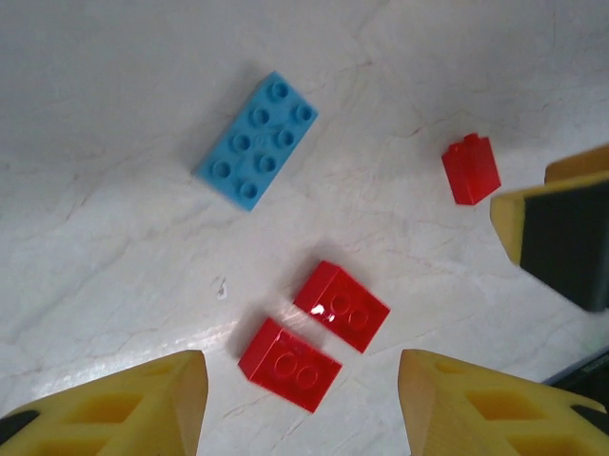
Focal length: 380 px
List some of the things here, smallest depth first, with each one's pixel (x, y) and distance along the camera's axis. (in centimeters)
1. blue toy brick: [243, 163], 17.8 cm
2. red toy brick: [276, 360], 19.6 cm
3. red toy brick: [330, 295], 20.6 cm
4. red toy brick: [469, 164], 25.0 cm

